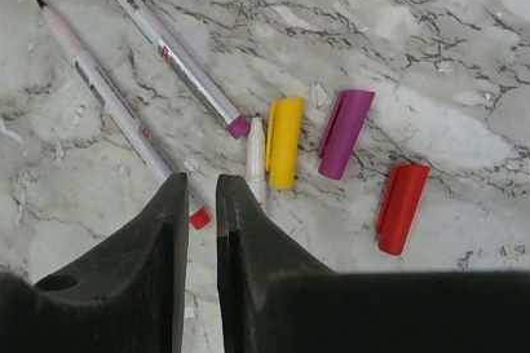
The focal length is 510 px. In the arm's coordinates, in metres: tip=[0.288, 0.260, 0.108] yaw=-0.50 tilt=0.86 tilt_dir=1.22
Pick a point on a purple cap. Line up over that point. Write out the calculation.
Purple cap: pixel (345, 132)
Spot straight below the gripper: (243, 152)
Gap right in the image ≈ 0.046 m
Gap up in the image ≈ 0.010 m
Image right, in the arm's axes = (cos(yaw), sin(yaw)) = (cos(-0.50), sin(-0.50)) = (0.878, -0.479)
Image up, in the arm's axes = (-sin(yaw), cos(yaw)) = (0.479, 0.878)
Move = gap right * image right + gap up * image up = 0.046 * (0.878, -0.479) + 0.010 * (0.479, 0.878) = (0.045, -0.013) m
Goal = tip + move = (0.288, 0.260) + (0.045, -0.013) = (0.333, 0.247) m
Distance to move = sqrt(0.045^2 + (-0.013)^2) = 0.047 m
Lined up already (within 0.02 m)? 0.047 >= 0.02, so no
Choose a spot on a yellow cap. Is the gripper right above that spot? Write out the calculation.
Yellow cap: pixel (285, 141)
Spot straight below the gripper: (243, 152)
Gap right in the image ≈ 0.019 m
Gap up in the image ≈ 0.006 m
Image right, in the arm's axes = (cos(yaw), sin(yaw)) = (cos(-0.50), sin(-0.50)) = (0.878, -0.479)
Image up, in the arm's axes = (-sin(yaw), cos(yaw)) = (0.479, 0.878)
Move = gap right * image right + gap up * image up = 0.019 * (0.878, -0.479) + 0.006 * (0.479, 0.878) = (0.020, -0.004) m
Goal = tip + move = (0.288, 0.260) + (0.020, -0.004) = (0.308, 0.256) m
Distance to move = sqrt(0.020^2 + (-0.004)^2) = 0.02040 m
Lined up (within 0.02 m)? 0.02040 >= 0.02, so no
